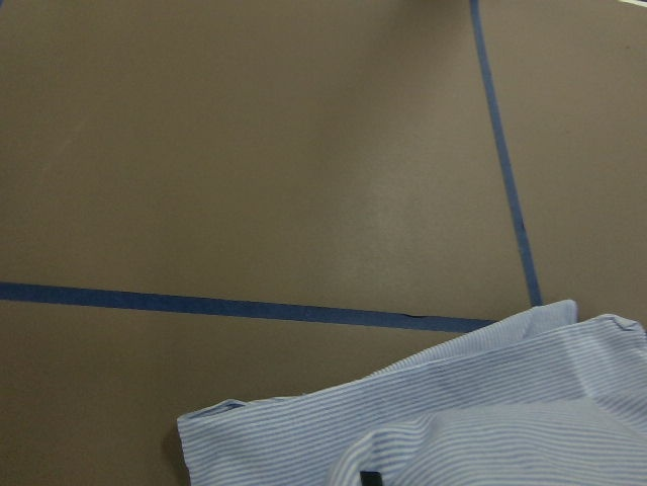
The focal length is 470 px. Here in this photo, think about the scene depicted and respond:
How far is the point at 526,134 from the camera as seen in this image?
0.395 meters

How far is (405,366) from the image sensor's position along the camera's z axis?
10.75 inches

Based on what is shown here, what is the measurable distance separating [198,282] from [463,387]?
16.7cm

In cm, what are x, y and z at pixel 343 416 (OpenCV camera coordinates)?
(1.0, 9.1, 25.2)

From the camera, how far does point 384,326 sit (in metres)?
0.293

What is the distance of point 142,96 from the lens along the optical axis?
321 mm

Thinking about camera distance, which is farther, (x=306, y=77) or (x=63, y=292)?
(x=306, y=77)

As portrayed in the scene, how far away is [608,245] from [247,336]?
0.286 metres

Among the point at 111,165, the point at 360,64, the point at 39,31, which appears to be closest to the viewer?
the point at 111,165

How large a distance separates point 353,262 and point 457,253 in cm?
7.7

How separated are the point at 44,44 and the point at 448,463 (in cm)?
36.3

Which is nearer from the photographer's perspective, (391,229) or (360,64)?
(391,229)

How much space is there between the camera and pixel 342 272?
30.1cm

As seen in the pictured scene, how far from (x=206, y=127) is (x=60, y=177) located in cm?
9.7

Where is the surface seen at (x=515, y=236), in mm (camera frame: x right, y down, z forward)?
(141, -7, 346)

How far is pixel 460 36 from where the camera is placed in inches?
16.81

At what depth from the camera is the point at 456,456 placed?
232mm

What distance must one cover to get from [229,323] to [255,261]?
4.2cm

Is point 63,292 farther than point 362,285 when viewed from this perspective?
No

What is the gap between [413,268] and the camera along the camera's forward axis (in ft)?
1.034

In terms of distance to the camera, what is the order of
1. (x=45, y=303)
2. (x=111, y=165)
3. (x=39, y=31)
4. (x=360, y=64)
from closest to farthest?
1. (x=45, y=303)
2. (x=111, y=165)
3. (x=39, y=31)
4. (x=360, y=64)

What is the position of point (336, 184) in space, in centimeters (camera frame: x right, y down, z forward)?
(0.8, -4.3, 32.9)

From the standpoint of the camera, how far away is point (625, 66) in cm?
46.8
